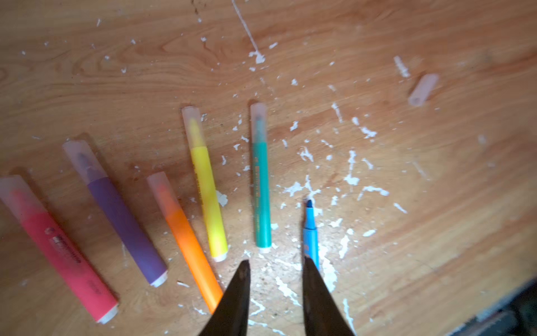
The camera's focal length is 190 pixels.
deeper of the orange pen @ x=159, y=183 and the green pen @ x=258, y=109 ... The green pen.
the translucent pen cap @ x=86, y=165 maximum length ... 1.4 in.
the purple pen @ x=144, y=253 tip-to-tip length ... 5.3 in.
